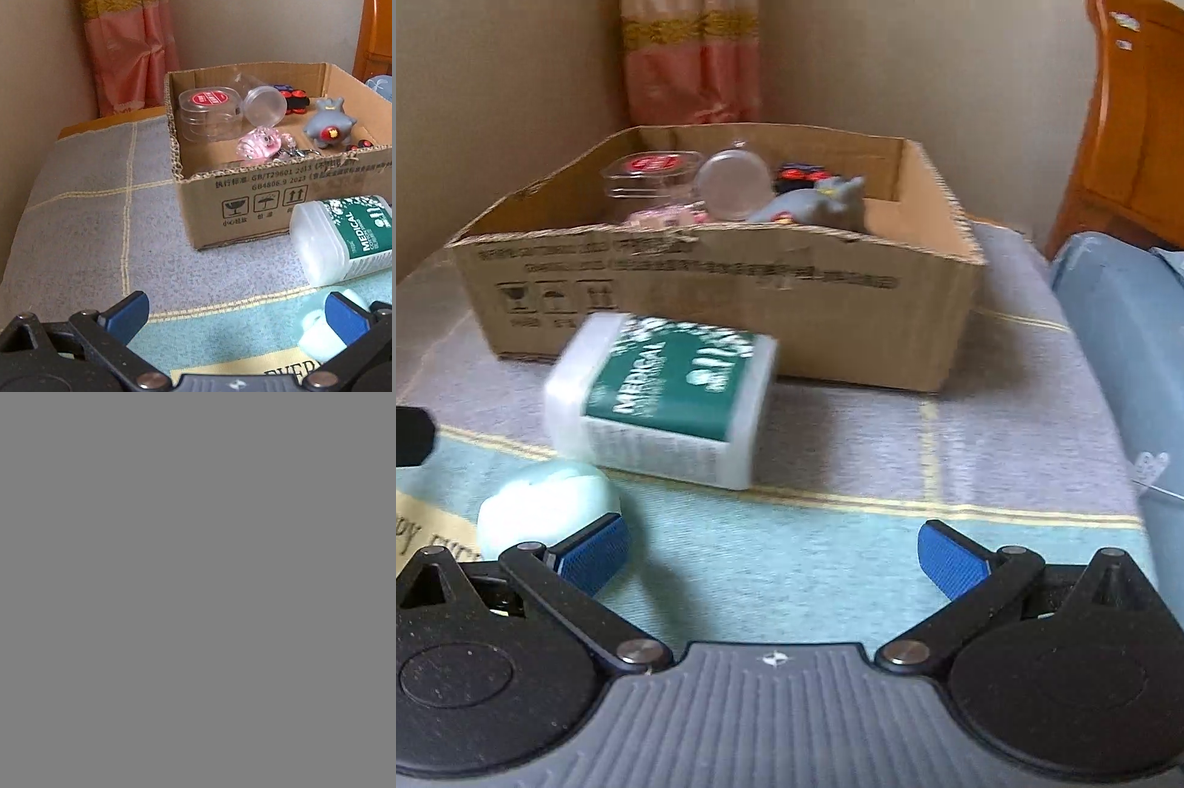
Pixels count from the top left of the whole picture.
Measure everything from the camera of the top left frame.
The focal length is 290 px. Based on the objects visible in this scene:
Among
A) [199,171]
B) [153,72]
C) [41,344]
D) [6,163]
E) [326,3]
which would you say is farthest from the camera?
[326,3]

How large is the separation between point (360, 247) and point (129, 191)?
230 millimetres

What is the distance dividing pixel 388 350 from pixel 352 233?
13.9cm

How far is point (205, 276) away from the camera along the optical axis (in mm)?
225

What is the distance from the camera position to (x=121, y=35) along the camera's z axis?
0.637 m

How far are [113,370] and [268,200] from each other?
0.574 ft

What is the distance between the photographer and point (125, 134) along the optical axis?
15.58 inches

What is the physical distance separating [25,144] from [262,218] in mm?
402

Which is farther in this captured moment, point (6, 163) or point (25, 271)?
point (6, 163)

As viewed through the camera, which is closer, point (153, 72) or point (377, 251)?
point (377, 251)

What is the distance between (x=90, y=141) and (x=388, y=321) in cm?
40.4

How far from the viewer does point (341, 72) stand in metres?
0.359

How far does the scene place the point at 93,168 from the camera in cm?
34.4

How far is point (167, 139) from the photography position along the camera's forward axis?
37.6cm

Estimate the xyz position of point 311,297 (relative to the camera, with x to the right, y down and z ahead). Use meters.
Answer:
(0.087, 0.077, 0.199)

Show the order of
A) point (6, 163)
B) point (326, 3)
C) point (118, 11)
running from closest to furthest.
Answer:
point (6, 163) < point (118, 11) < point (326, 3)

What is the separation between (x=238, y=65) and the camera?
1.249 ft

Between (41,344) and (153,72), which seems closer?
(41,344)

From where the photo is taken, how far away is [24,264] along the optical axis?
0.246 meters

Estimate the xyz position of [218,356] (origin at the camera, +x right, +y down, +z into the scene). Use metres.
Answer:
(0.013, 0.109, 0.176)

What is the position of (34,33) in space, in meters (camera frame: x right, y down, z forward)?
(-0.312, -0.308, 0.420)

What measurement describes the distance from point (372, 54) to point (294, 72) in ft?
2.241

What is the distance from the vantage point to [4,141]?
35.8 centimetres
